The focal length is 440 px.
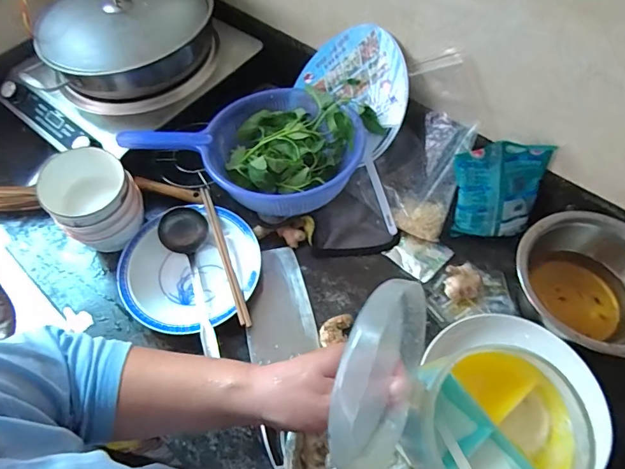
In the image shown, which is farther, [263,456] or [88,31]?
[88,31]

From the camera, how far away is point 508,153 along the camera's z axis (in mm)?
594

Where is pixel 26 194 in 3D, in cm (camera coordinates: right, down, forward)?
(-46.4, -6.6, 68.2)

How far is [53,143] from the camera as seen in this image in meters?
0.72

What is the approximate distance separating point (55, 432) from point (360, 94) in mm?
589

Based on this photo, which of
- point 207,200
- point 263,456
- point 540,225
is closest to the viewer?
point 263,456

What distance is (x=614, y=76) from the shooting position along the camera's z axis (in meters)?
0.49

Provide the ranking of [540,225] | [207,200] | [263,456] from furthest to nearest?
[207,200] > [540,225] > [263,456]

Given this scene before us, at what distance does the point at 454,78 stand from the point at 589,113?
167 mm

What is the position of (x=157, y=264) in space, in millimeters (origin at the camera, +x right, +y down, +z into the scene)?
(-230, 44, 636)

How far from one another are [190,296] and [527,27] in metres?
0.54

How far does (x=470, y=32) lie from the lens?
0.55 m

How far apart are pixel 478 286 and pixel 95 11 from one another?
2.402 feet

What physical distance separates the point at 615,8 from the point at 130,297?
64.9 cm

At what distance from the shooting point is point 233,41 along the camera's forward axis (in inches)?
31.59

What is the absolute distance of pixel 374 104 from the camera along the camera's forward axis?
0.68m

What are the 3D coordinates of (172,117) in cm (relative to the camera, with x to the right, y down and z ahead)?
(-23.1, -19.3, 70.8)

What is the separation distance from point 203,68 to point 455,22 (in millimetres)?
415

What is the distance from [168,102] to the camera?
2.362ft

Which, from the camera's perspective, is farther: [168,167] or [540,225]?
[168,167]

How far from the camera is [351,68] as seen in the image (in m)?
0.69

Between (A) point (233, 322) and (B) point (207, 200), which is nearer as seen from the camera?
(A) point (233, 322)

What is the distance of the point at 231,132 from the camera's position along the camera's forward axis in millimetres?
727
